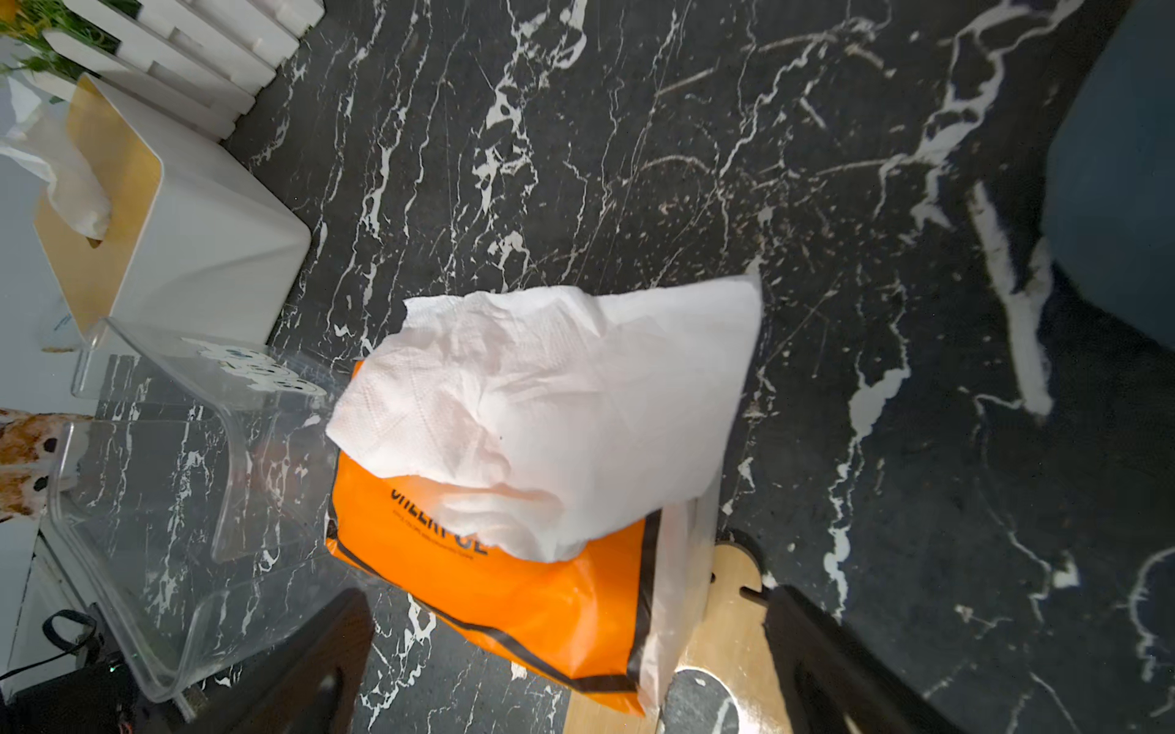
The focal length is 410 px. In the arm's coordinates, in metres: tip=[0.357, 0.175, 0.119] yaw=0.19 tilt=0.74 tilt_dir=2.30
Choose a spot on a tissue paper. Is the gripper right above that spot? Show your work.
Tissue paper: at (520, 360)
Going straight down, the gripper lands at: (613, 572)
Gap right in the picture ≈ -0.030 m
Gap up in the picture ≈ 0.061 m
Picture right, in the arm's axes = (cos(yaw), sin(yaw)) = (cos(0.19), sin(0.19)) = (0.982, 0.189)
Picture up, in the arm's axes = (-sin(yaw), cos(yaw)) = (-0.189, 0.982)
Move = gap right * picture right + gap up * picture up = -0.030 * (0.982, 0.189) + 0.061 * (-0.189, 0.982) = (-0.041, 0.054) m
Target = tip + move = (0.357, 0.175) + (-0.041, 0.054) = (0.316, 0.229) m
Distance to move = sqrt((-0.041)^2 + 0.054^2) = 0.068 m
Lined up (within 0.02 m)? 0.068 >= 0.02, so no
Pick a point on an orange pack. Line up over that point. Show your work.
Orange pack: at (560, 618)
Going straight down, the gripper lands at: (613, 572)
Gap right in the picture ≈ -0.017 m
Gap up in the picture ≈ -0.014 m
Picture right, in the arm's axes = (cos(yaw), sin(yaw)) = (cos(0.19), sin(0.19)) = (0.982, 0.189)
Picture up, in the arm's axes = (-sin(yaw), cos(yaw)) = (-0.189, 0.982)
Move = gap right * picture right + gap up * picture up = -0.017 * (0.982, 0.189) + (-0.014) * (-0.189, 0.982) = (-0.014, -0.017) m
Target = tip + move = (0.357, 0.175) + (-0.014, -0.017) = (0.343, 0.158) m
Distance to move = sqrt((-0.014)^2 + (-0.017)^2) = 0.022 m
Lined up to begin with (within 0.02 m)? 0.022 >= 0.02, so no
